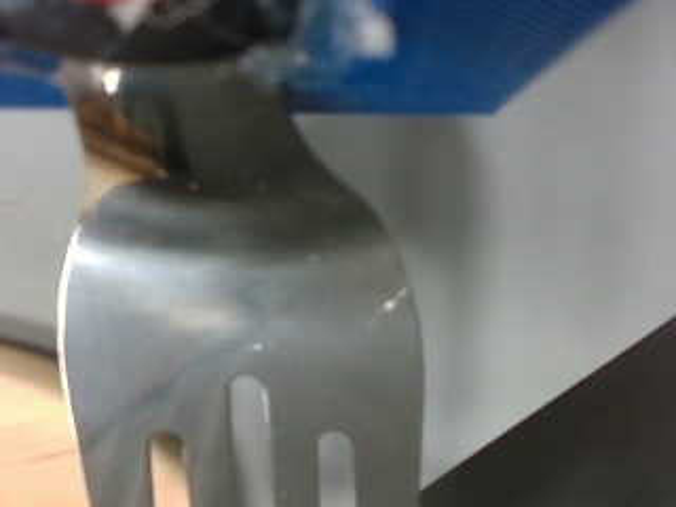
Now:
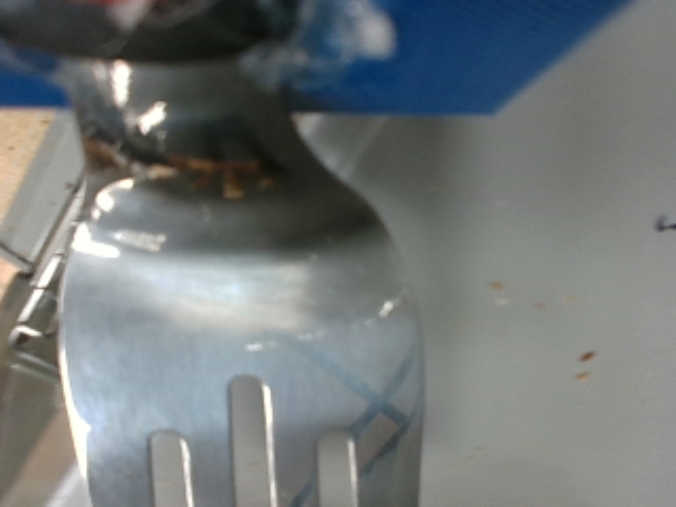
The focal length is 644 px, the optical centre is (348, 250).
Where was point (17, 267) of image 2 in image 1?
out of view
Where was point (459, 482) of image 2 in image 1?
out of view
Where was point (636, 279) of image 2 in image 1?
out of view
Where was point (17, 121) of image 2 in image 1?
out of view
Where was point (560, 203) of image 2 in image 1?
out of view
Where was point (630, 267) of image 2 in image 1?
out of view
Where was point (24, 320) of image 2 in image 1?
out of view
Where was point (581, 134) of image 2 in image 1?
out of view
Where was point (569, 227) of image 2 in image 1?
out of view
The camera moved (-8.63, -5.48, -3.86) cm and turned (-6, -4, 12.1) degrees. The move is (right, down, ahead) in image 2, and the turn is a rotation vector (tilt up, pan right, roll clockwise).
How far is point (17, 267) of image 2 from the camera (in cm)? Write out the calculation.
Same point in image 1: out of view, so can't triangulate
Estimated depth ≈ 31.9 cm
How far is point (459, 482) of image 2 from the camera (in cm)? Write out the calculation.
Same point in image 1: out of view, so can't triangulate
Estimated depth ≈ 16.2 cm
